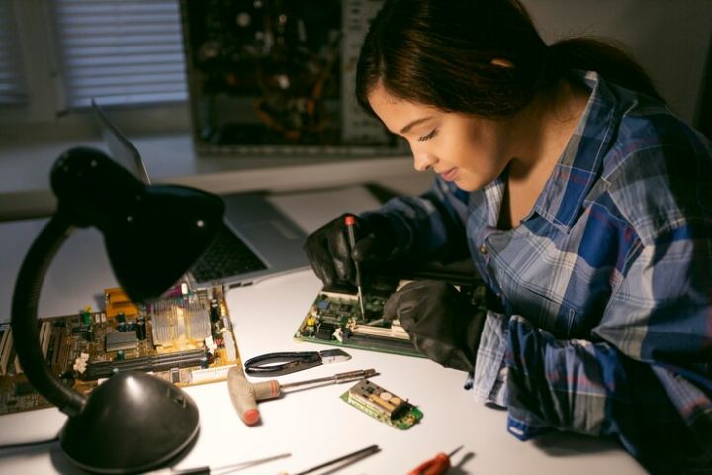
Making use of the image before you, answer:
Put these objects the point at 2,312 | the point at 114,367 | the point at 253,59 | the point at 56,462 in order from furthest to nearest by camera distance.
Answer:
the point at 253,59 > the point at 2,312 > the point at 114,367 > the point at 56,462

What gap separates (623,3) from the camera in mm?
1563

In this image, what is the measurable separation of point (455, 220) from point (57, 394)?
94cm

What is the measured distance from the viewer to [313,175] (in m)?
1.96

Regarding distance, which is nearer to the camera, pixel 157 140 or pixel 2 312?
pixel 2 312

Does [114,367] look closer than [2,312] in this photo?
Yes

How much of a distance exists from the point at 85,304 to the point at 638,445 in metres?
1.02

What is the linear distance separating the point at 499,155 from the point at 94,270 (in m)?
0.93

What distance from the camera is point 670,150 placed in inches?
35.6

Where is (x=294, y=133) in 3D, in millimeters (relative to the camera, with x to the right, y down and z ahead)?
(-206, -348, 2039)

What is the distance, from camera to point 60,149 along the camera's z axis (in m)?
2.07

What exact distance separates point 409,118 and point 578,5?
2.73 feet

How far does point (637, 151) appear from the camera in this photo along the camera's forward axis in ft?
3.03

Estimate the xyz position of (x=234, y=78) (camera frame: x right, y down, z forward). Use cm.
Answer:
(-39, -51, 196)

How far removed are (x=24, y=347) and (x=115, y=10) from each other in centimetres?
170

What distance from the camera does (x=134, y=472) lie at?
0.80 m

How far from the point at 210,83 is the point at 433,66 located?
1.21 meters

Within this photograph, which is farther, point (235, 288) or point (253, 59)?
point (253, 59)

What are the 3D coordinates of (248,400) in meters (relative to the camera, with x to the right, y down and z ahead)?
(-0.16, 0.24, 0.91)

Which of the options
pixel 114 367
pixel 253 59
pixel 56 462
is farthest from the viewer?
pixel 253 59

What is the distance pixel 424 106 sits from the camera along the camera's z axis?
0.98 m

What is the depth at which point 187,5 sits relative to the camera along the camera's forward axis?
6.14 feet

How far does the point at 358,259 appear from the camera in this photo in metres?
1.19
